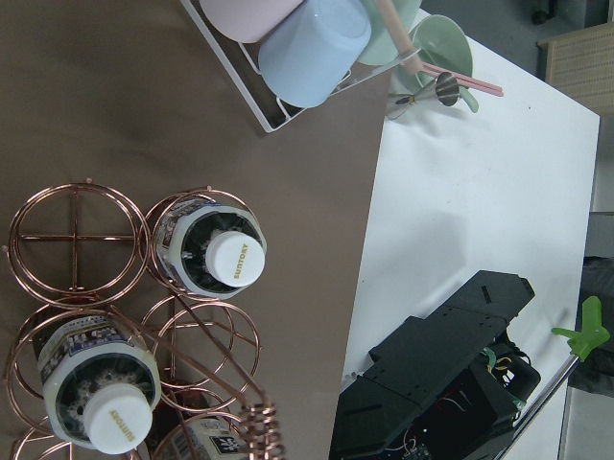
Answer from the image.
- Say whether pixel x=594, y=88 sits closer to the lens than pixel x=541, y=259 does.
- Nope.
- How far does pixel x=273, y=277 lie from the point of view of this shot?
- 0.508 meters.
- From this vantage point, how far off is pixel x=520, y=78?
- 0.893 meters.
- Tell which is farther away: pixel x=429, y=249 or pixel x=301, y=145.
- Pixel x=429, y=249.
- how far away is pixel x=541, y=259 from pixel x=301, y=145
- 0.661 meters.
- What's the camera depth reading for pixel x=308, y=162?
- 0.528 meters.
